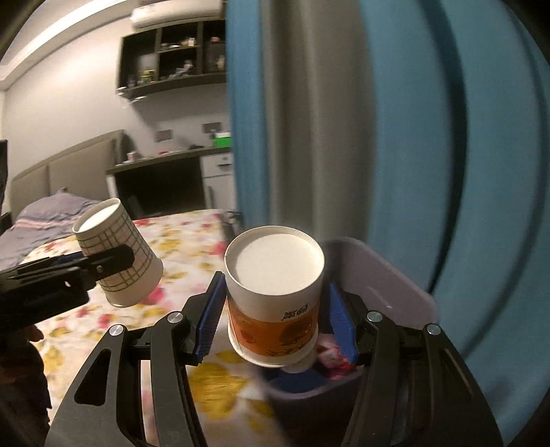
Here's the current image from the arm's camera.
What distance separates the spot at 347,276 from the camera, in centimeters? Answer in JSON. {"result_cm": 37.5}
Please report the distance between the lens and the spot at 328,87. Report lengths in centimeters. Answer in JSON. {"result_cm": 28.8}
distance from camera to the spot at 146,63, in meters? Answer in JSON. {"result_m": 1.218}
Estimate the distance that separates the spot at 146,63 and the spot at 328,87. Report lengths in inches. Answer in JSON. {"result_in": 77.2}
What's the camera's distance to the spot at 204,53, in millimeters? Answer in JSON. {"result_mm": 1255}
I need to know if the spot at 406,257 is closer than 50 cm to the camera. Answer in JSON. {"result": true}
